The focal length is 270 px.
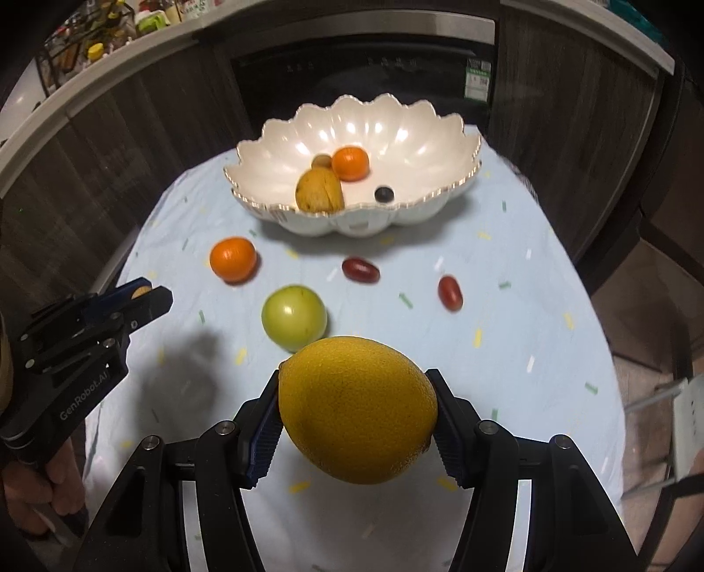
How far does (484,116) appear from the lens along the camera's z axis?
379 mm

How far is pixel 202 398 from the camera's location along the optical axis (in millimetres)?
193

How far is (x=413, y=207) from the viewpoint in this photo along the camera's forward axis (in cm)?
19.6

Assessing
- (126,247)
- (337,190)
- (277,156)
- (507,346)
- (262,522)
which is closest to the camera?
(262,522)

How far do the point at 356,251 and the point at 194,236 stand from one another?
0.705ft

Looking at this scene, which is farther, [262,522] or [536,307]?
[536,307]

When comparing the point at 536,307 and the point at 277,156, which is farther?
the point at 277,156

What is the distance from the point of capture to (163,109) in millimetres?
365

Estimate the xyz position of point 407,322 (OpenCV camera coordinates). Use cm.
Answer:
(4.0, 1.5, 21.1)

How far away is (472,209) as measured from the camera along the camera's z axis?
0.26 m

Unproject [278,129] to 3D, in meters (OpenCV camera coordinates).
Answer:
(-0.108, -0.242, 0.311)

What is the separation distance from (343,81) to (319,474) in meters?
0.63

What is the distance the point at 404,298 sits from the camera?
0.727 feet

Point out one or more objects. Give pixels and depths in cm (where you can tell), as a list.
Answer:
- white chair (687, 409)
- large yellow lemon (359, 409): 7.4 cm

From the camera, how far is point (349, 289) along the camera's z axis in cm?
23.3

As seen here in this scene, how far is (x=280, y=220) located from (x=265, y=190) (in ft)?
0.34

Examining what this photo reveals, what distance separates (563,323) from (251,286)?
290 mm

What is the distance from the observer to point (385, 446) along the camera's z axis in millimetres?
71
